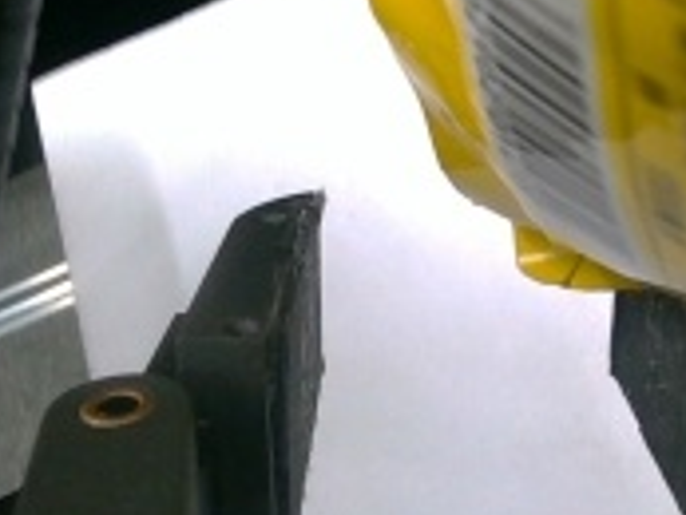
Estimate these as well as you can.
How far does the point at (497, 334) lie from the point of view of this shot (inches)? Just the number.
8.9
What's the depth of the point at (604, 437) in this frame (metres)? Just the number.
0.200
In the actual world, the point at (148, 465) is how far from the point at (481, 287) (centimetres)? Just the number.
17.9
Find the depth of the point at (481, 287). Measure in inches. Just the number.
9.3
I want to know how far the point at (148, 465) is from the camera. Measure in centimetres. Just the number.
6.6
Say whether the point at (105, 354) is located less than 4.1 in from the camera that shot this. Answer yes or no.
no
